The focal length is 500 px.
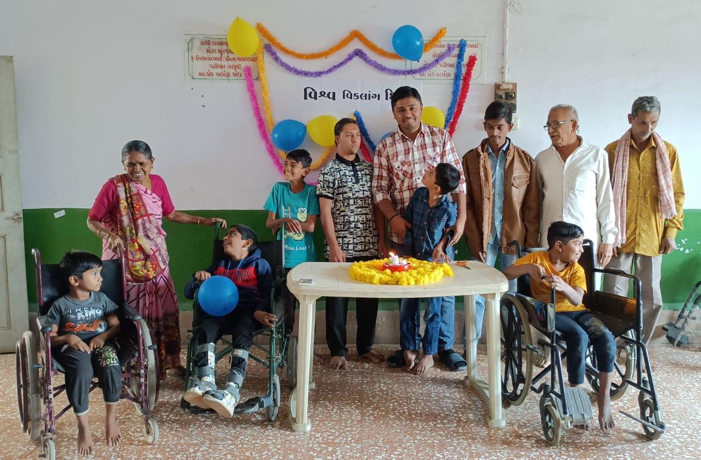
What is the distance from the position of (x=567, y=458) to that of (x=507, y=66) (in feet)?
8.68

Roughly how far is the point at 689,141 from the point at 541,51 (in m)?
1.32

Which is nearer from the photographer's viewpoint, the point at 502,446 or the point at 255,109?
the point at 502,446

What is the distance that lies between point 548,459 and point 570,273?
3.11ft

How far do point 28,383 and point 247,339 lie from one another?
3.31 feet

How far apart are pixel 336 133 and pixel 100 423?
2127mm

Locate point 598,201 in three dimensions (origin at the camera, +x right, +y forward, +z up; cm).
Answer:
(158, 319, 18)

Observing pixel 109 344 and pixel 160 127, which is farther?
pixel 160 127

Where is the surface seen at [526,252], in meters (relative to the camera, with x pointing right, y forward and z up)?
(1.05, 3.00, -0.13)

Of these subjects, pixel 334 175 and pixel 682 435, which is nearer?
pixel 682 435

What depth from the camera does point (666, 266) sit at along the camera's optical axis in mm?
3848

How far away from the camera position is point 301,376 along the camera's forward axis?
7.94ft

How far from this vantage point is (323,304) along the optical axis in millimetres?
3828

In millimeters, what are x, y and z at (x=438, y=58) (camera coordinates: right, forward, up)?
(637, 3621, 1238)

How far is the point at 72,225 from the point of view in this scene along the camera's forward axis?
363 centimetres

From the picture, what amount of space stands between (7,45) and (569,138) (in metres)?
3.85

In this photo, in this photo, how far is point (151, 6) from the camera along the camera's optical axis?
350 cm

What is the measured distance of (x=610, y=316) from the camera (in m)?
2.67

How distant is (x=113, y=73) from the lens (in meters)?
3.53

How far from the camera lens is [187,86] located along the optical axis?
11.7ft

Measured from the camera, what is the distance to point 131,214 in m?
2.86
